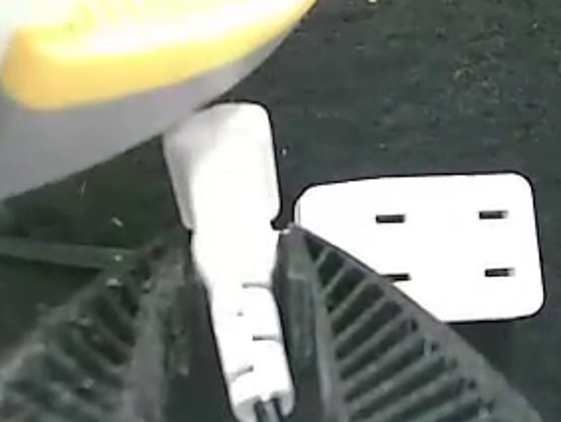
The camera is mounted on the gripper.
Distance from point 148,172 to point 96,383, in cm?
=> ~10.6 cm
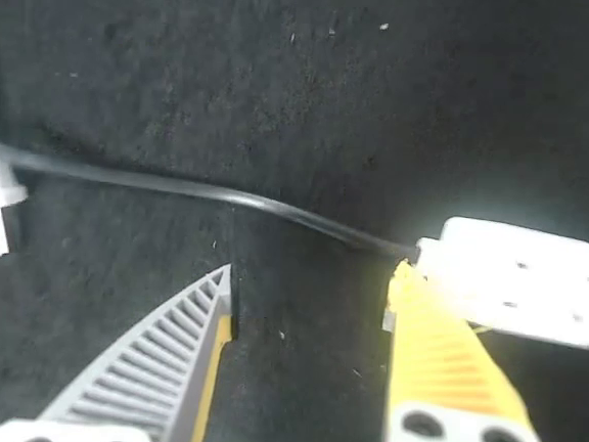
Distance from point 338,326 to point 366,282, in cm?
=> ~1.7 cm
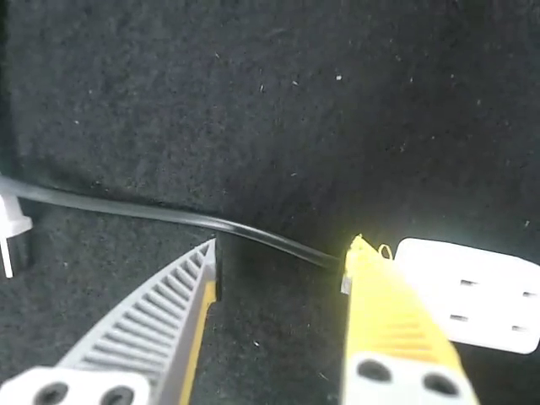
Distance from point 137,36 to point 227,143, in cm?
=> ~4.5 cm
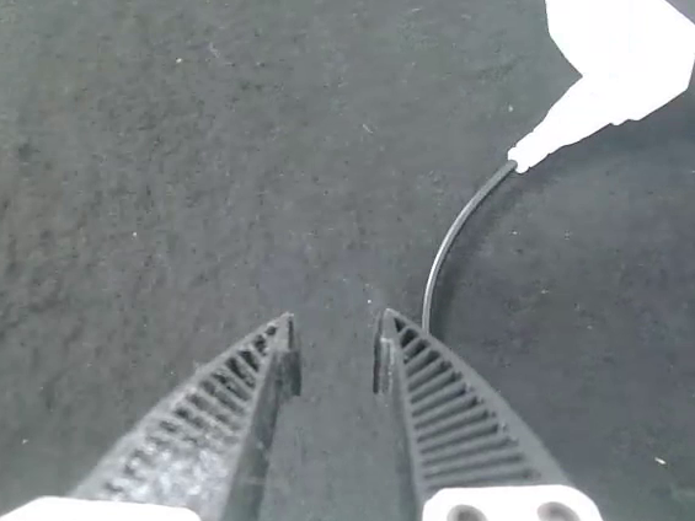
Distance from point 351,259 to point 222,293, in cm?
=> ~4.5 cm
